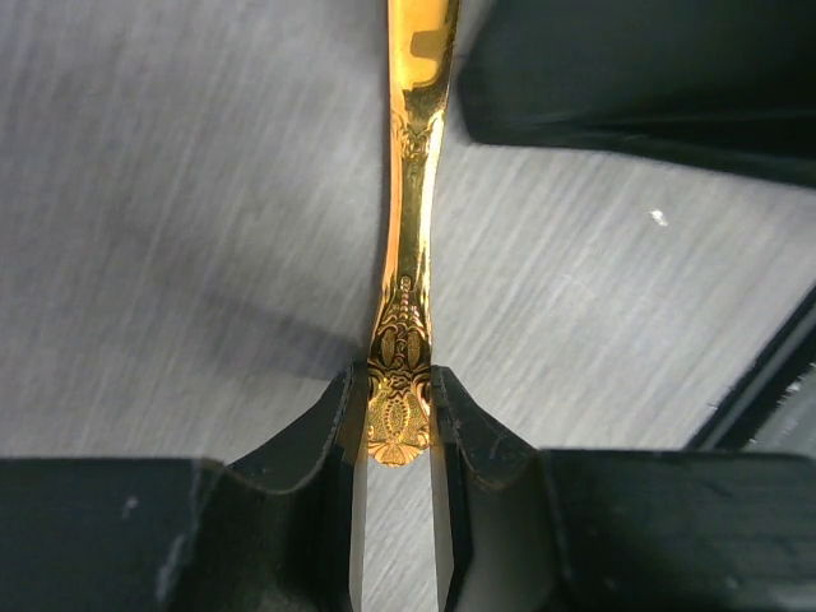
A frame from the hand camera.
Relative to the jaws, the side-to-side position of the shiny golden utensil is 0.006 m to the right.
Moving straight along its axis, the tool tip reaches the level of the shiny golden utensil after 0.041 m.
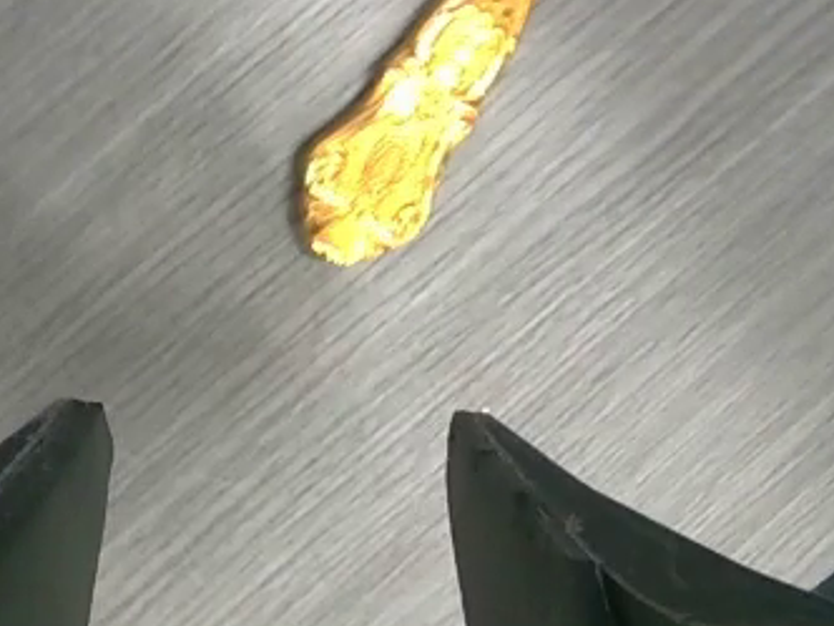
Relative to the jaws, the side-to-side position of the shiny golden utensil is 0.018 m to the right.
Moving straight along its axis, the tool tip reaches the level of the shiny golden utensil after 0.053 m.
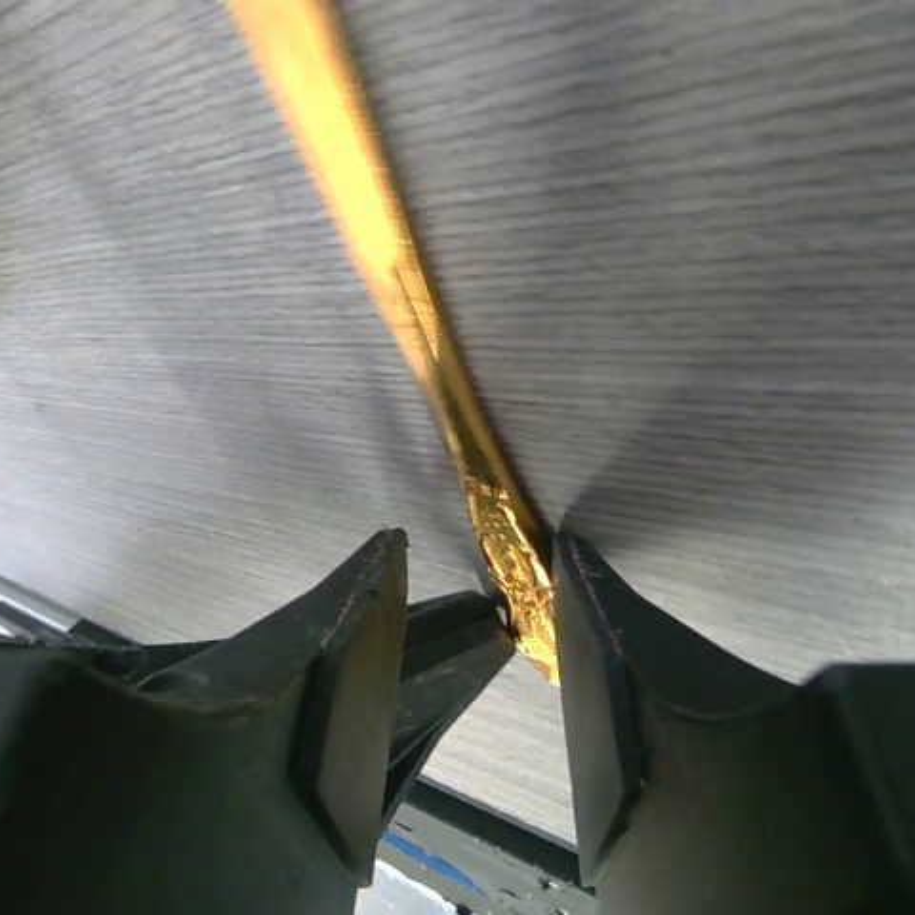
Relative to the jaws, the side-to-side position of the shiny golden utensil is 0.025 m to the left.
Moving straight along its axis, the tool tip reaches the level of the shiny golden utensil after 0.031 m.
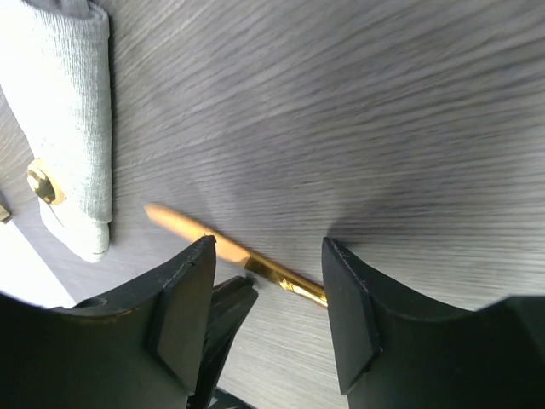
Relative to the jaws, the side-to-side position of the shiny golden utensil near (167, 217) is 0.073 m to the left.
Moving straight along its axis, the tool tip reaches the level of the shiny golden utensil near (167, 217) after 0.061 m.
